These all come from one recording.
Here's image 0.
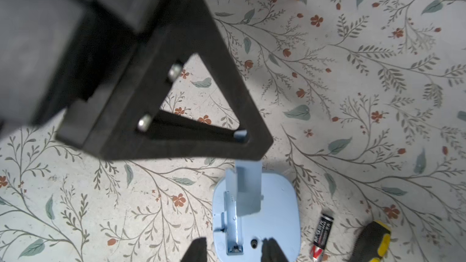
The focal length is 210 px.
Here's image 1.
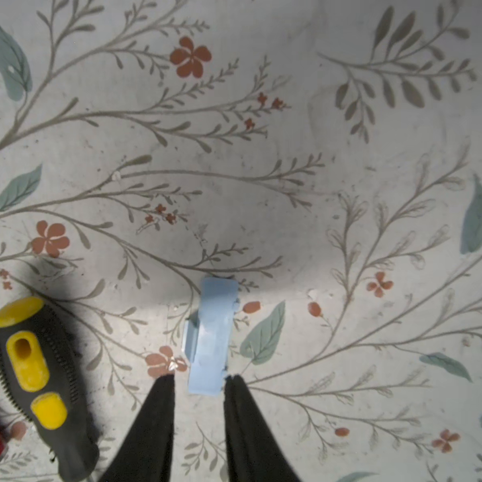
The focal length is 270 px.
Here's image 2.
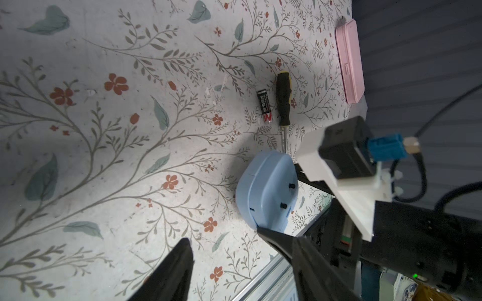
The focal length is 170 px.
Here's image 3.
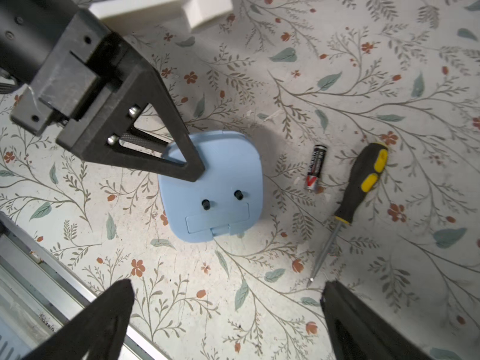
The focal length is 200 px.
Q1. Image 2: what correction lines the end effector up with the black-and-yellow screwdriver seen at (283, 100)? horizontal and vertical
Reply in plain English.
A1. That's 69 millimeters right and 32 millimeters up.

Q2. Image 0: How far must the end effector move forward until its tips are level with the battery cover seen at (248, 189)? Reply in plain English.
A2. 28 millimeters forward.

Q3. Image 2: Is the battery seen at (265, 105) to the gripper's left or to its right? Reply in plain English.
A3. From what I can see, right.

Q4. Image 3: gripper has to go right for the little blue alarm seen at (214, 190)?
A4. no

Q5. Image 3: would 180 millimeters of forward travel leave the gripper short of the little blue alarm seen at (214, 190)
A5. no

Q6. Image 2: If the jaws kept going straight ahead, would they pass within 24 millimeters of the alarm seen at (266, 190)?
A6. no

